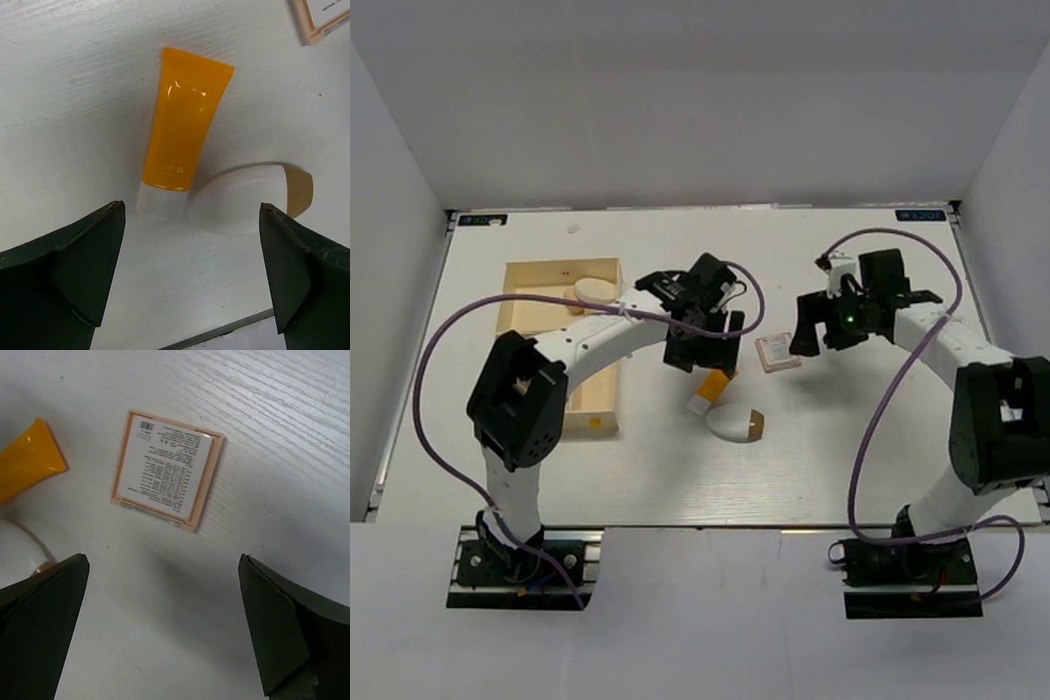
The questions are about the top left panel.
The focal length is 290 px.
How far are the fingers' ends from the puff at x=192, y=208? Around 3.2 in, I'd say.
